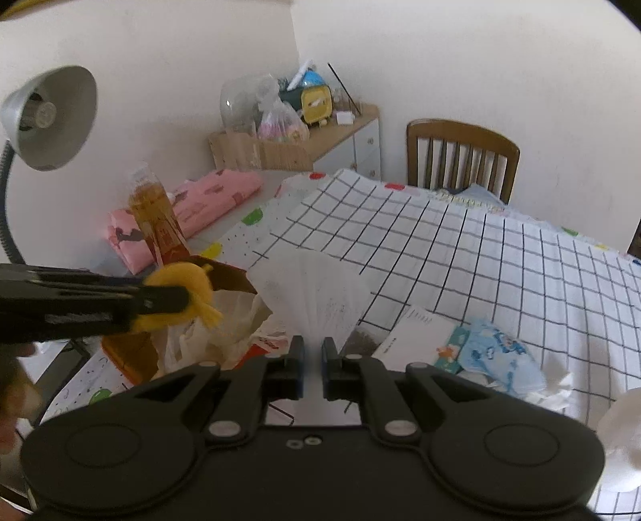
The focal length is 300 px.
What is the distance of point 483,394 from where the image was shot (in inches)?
2.62

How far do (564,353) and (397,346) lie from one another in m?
0.224

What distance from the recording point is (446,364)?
0.878 feet

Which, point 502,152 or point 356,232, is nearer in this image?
point 356,232

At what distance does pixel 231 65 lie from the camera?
0.783 metres

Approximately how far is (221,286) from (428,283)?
281 mm

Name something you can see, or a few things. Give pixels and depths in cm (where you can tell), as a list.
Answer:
- plush toy (188,281): 20.6 cm
- white card (417,333): 30.2 cm
- grey desk lamp (52,116)
- thin white tissue sheet (317,293): 15.8 cm
- wooden chair (461,156): 100.2 cm
- box (132,357): 31.6 cm

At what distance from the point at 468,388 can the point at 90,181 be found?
78.3 cm

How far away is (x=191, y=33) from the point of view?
0.606 metres

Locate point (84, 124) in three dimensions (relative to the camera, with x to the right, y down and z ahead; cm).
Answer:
(-31.8, -20.6, 27.8)

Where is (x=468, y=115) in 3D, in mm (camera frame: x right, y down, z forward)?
(590, -607, 917)

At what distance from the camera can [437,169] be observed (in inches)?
43.25

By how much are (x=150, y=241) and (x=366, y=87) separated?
1.049 meters

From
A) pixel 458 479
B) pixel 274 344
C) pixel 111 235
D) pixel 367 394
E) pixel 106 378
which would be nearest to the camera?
pixel 458 479

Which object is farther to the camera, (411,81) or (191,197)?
(411,81)

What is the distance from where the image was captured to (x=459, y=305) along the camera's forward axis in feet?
1.141

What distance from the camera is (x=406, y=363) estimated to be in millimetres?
276

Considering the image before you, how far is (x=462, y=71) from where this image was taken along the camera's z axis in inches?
32.06
